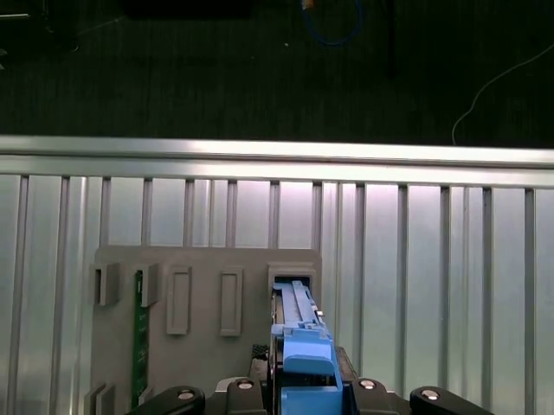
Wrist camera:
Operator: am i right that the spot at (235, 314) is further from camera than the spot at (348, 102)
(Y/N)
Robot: N
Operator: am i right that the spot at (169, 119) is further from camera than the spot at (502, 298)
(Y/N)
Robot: Y
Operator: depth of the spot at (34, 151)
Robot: Looks like 319 millimeters.
